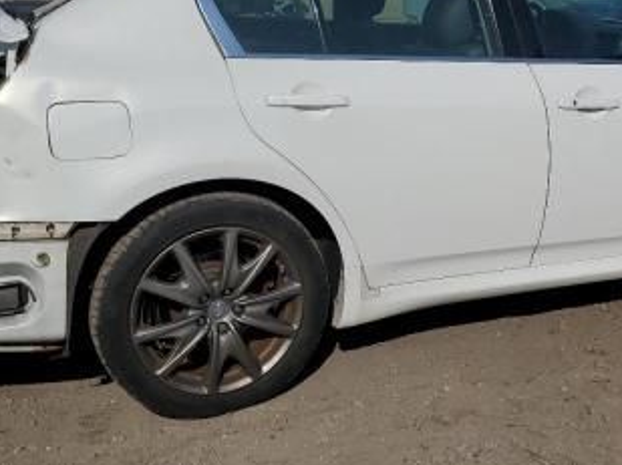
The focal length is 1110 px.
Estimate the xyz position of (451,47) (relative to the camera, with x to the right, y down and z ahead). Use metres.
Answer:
(0.49, -0.64, 3.78)

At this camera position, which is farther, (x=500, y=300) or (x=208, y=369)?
(x=500, y=300)

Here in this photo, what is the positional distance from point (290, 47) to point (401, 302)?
953mm

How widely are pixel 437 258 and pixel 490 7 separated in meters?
0.91

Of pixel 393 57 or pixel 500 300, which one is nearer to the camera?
pixel 393 57

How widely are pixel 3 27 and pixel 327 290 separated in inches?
51.3

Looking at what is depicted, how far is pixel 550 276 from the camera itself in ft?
13.1

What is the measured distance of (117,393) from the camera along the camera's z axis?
392 cm

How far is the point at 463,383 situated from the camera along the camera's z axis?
12.7 ft

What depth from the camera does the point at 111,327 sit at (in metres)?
3.46

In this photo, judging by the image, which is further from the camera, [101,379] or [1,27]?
[101,379]

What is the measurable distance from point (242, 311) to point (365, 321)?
463 mm

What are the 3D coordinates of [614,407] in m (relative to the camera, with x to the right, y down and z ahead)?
(1.02, 0.59, 3.67)

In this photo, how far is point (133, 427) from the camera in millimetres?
3670

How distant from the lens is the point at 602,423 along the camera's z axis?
3.56m

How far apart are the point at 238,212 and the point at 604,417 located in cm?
137

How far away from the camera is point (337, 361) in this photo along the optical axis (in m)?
4.11

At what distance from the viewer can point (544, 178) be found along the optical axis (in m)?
3.82

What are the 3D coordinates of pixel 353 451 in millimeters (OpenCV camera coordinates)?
(133, 676, 3460)

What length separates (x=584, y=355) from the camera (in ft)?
13.3

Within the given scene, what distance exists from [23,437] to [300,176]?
1.20 meters
